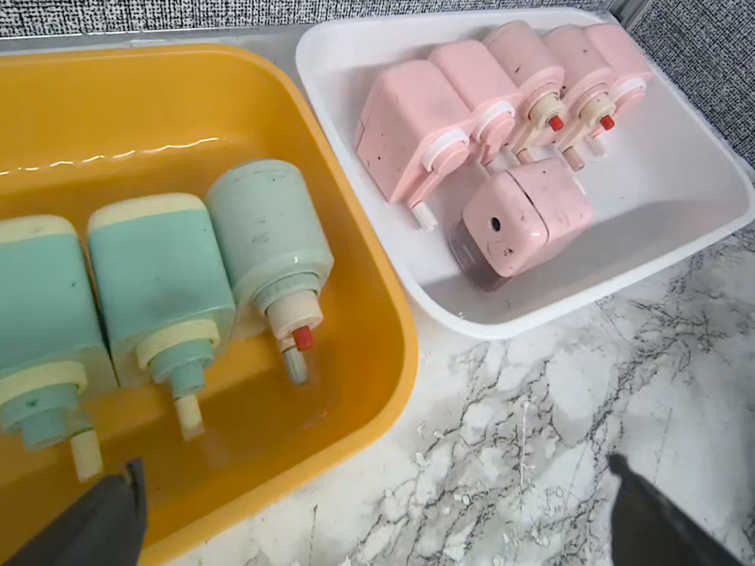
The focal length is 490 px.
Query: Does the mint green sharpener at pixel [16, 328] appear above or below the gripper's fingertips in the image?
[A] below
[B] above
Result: B
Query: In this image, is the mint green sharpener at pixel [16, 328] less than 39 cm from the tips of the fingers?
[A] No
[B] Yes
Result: B
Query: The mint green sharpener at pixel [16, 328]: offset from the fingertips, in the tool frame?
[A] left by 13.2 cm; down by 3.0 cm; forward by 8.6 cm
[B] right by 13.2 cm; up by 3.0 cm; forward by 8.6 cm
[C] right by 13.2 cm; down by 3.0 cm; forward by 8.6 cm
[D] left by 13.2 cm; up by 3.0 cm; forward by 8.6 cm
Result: A
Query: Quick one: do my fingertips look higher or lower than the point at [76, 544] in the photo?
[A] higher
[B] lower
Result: A
